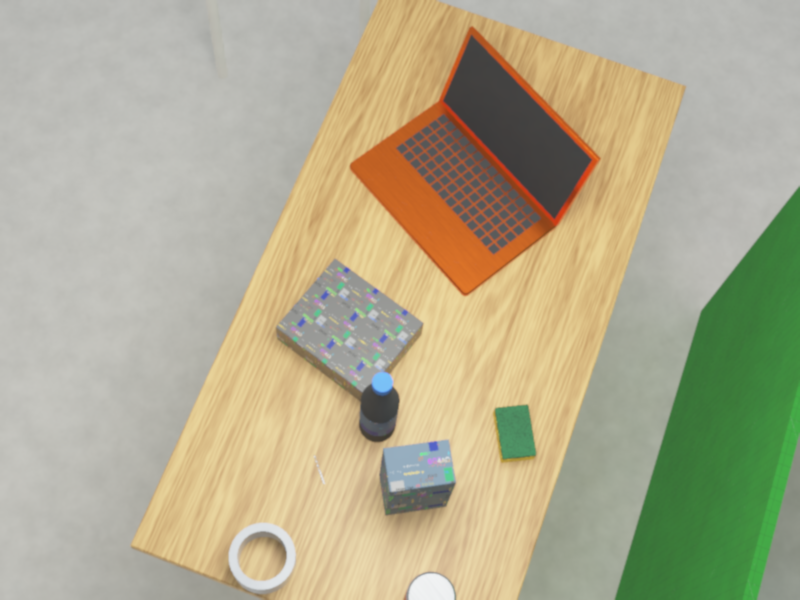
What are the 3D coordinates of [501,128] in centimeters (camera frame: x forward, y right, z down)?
(211.6, 17.5, -29.6)

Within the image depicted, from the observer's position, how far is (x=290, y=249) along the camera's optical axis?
6.908ft

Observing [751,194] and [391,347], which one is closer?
[391,347]

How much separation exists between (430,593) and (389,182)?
2.389 ft

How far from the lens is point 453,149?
2.177 metres

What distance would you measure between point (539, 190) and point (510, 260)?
133mm

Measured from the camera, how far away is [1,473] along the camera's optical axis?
285.8 centimetres

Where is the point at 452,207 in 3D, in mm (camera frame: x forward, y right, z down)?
(2137, 91, -161)

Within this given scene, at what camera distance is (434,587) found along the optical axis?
1802 millimetres

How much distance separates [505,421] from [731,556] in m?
0.409

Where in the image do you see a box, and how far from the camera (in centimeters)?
(348, 329), 199.4 centimeters

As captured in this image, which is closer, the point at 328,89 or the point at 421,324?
the point at 421,324

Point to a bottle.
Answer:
(379, 409)

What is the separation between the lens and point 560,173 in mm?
2057

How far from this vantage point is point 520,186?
2.155 m

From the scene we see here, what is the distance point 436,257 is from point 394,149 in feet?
0.717

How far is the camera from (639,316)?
10.113 feet

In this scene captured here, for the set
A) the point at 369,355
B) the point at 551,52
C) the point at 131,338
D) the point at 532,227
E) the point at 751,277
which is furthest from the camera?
the point at 131,338

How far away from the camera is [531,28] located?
11.078 ft
